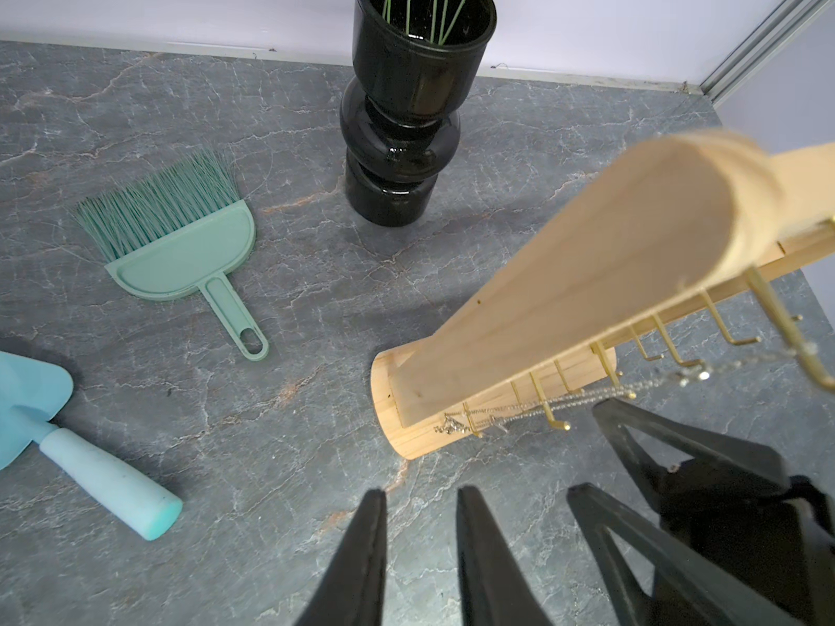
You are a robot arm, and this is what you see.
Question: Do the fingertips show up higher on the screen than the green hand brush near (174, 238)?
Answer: no

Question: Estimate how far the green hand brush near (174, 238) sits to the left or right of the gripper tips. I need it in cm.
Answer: 21.2 cm to the left

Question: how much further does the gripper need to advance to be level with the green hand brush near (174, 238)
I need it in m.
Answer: 0.240 m

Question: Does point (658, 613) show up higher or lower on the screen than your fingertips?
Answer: lower

